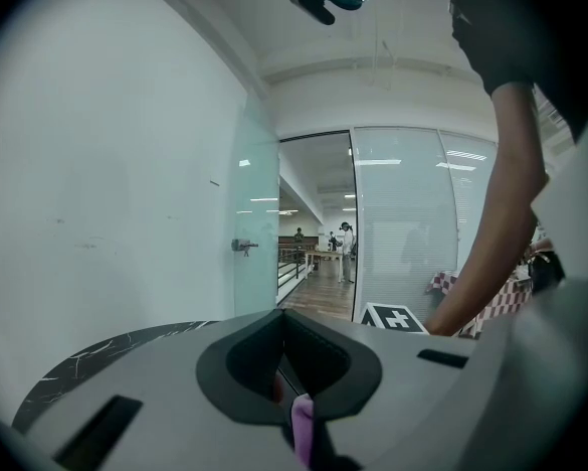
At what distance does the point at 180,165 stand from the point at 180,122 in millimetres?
251

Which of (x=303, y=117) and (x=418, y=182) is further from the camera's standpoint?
(x=303, y=117)

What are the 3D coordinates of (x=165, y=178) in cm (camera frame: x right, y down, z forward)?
(-61.3, -27.9, 56.4)

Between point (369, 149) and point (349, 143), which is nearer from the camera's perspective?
point (369, 149)

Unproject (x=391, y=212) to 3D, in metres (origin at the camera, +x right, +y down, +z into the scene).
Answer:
(0.992, -0.231, 1.407)

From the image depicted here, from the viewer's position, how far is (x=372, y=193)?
145.0cm

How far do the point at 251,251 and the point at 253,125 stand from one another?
112.2 centimetres

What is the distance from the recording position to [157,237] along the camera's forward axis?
1.797ft

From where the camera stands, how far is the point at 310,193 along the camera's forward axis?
7.583ft

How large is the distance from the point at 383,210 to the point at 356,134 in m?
0.905

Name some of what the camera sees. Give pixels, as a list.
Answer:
- thin purple strip [302, 425]

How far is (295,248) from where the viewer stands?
2.612 m

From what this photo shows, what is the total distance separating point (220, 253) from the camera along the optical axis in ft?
3.118

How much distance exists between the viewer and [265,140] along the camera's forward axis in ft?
4.641

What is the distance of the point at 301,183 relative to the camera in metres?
2.275

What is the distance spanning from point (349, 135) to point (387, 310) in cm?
190.2

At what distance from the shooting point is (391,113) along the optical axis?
137.8 cm

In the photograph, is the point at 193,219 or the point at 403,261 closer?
the point at 193,219
